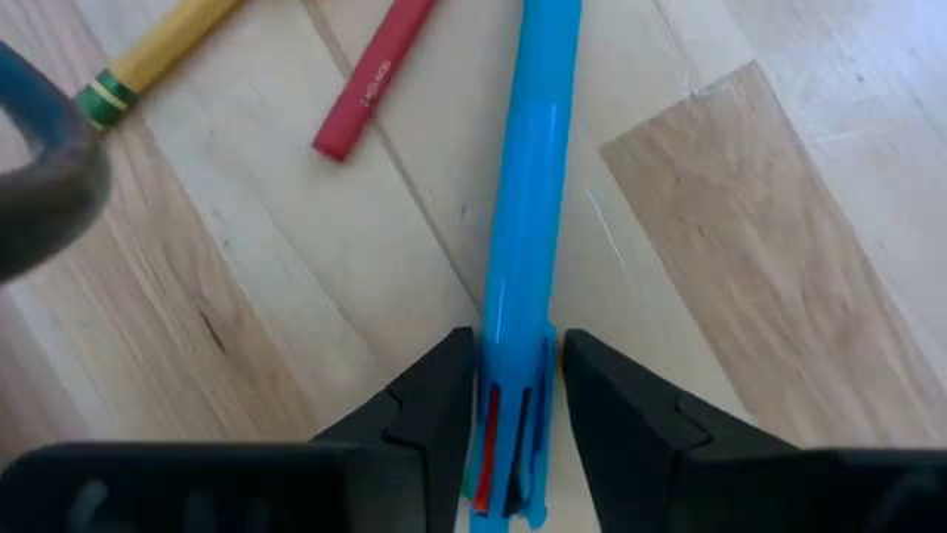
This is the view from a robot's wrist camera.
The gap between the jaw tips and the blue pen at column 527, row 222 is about 3.9 cm.
